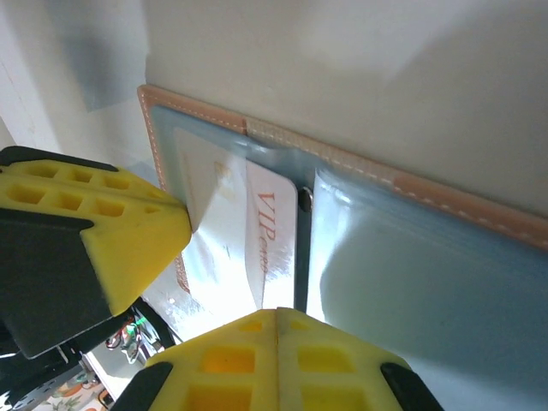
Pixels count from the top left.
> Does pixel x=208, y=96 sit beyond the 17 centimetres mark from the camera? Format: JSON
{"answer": false}
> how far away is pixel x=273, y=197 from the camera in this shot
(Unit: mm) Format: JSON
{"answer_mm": 90}
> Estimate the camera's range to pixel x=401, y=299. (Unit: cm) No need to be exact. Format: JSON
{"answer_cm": 8}
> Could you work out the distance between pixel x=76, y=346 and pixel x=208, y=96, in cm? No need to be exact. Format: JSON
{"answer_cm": 33}
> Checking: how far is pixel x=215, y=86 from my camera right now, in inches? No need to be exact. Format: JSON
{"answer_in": 4}
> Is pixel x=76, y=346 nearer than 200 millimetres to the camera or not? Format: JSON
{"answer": false}
